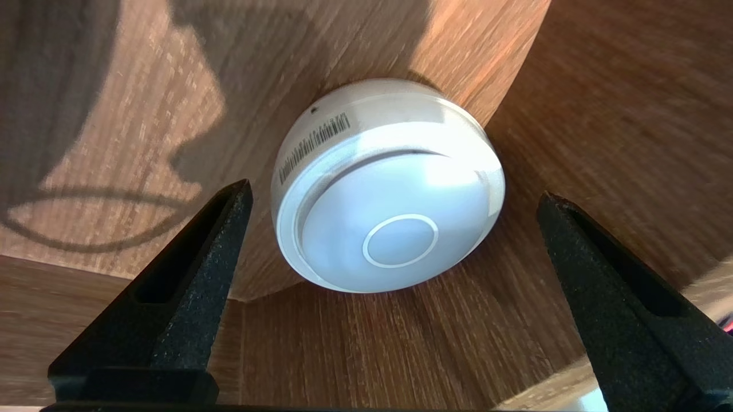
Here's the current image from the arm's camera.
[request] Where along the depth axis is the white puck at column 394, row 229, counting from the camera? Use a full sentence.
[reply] The white puck at column 394, row 229 has a depth from the camera of 121 mm.
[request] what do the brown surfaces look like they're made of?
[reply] They look like wood or a wood-grain laminate.
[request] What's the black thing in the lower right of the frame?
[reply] A gripper finger
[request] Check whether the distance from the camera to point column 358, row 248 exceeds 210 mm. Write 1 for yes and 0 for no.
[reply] 0
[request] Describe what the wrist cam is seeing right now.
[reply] A rounded white object with a circle on its face and a barcode on its side sits between two black gripper fingers. Around it are brown wood-grain surfaces, with shadows falling across the upper left. The fingers are open and don't appear to be touching the object.
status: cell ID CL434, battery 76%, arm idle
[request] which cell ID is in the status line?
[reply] CL434
